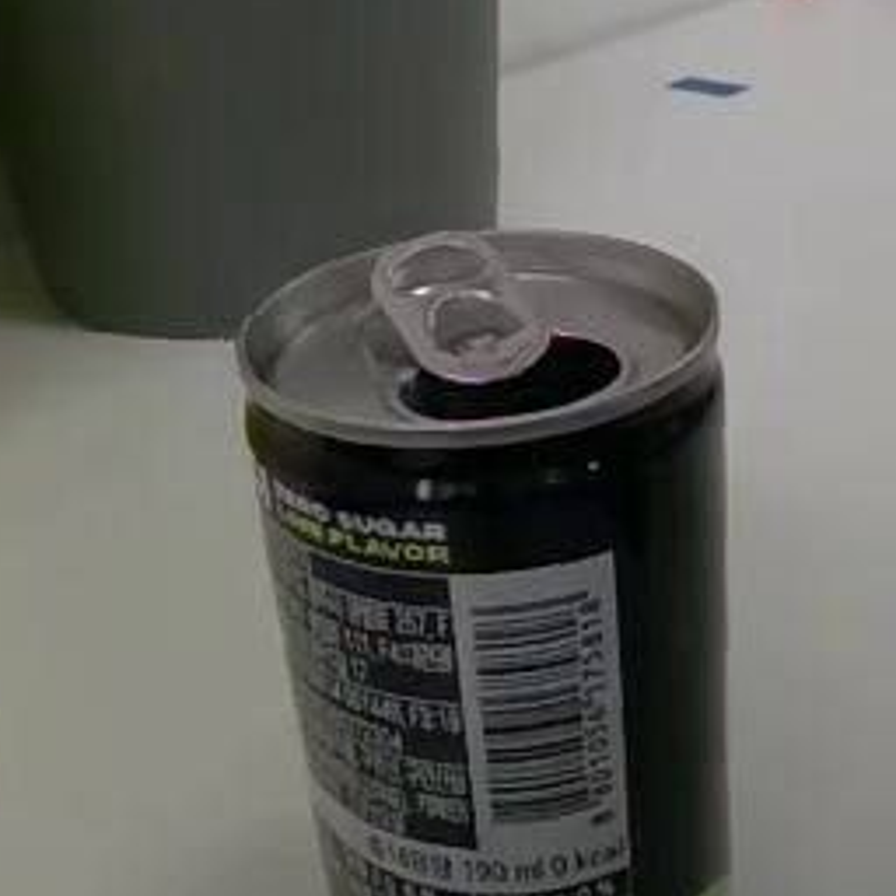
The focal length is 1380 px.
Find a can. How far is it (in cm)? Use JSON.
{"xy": [495, 537], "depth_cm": 12.9}
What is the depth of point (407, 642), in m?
0.135
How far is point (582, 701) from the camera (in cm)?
13.9
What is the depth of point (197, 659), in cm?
26.9
